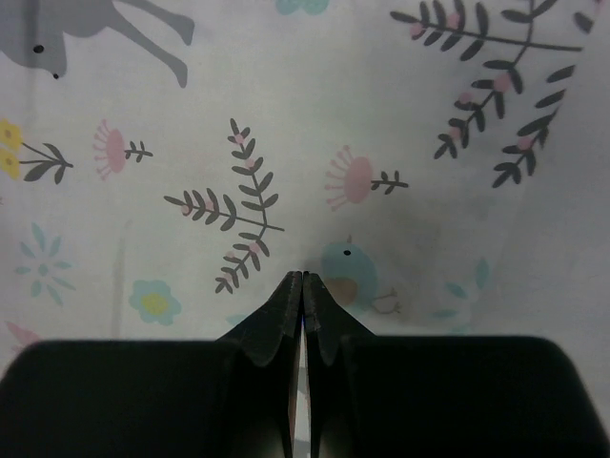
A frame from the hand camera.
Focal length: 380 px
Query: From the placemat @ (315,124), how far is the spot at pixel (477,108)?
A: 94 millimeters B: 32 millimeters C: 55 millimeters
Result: C
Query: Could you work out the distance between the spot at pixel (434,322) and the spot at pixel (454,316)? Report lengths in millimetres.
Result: 8 millimeters
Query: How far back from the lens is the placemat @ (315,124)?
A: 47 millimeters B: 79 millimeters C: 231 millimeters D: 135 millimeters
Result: D
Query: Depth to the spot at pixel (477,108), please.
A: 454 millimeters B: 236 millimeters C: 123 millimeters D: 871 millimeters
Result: C
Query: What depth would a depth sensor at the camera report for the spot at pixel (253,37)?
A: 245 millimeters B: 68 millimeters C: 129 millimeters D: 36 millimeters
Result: C
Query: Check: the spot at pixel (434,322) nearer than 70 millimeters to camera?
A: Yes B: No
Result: B
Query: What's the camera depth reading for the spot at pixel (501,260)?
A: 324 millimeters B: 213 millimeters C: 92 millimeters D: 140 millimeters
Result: D
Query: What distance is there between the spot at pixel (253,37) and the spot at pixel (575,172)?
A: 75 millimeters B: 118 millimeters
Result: B
